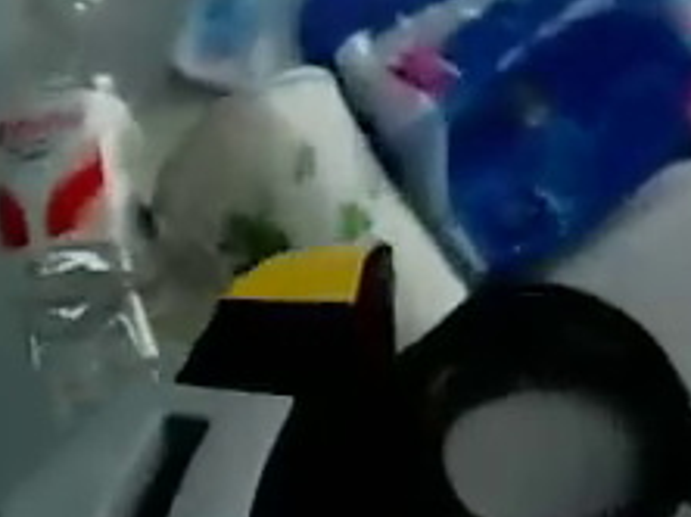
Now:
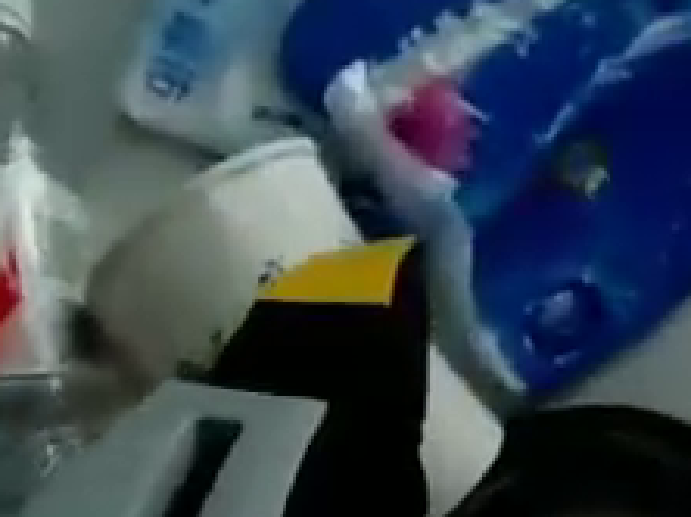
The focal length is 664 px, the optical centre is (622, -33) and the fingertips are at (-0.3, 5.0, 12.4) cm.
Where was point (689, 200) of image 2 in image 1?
[614, 135]
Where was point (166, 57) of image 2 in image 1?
[209, 27]
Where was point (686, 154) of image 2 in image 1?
[610, 99]
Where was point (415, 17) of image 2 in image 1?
[404, 0]
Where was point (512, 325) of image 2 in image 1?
[477, 221]
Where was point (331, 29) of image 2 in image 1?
[339, 9]
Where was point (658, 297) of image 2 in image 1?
[591, 207]
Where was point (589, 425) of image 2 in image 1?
[537, 307]
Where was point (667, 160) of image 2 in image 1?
[596, 103]
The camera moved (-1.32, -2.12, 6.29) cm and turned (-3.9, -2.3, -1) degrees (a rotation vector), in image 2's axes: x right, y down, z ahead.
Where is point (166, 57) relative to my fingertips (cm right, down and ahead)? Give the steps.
Same point in image 1: (209, 27)
Lens distortion: too large to triangulate
Depth ≈ 15.9 cm
Right of the camera ≈ -13.3 cm
Down from the camera ≈ 2.6 cm
From the fingertips = (right, down, depth) - fingertips = (-13.3, 2.6, 15.9) - (-0.3, 5.0, 12.4) = (-13.0, -2.4, 3.5) cm
Between the fingers? no
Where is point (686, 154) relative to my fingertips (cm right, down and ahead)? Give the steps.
Same point in image 1: (610, 99)
Lens distortion: small
Without the rotation = (610, 99) rotated by (3.9, 2.3, 1) degrees = (635, 53)
Parallax in y = 53 - 154 = -101 px
Pixels from centre = 53 - (-33) = 86 px
Depth = (focal length * move down - pixels from centre * move ahead) / parallax = (664 * (-2.12) - 86 * 6.29) / (-101) = (-1407.68 - 540.94) / (-101) = -1948.62 / (-101) = 19.3 cm
Right of the camera ≈ 1.9 cm
Down from the camera ≈ 5.6 cm
From the fingertips = (right, down, depth) - fingertips = (1.9, 5.6, 19.3) - (-0.3, 5.0, 12.4) = (2.2, 0.6, 6.9) cm
Between the fingers? no
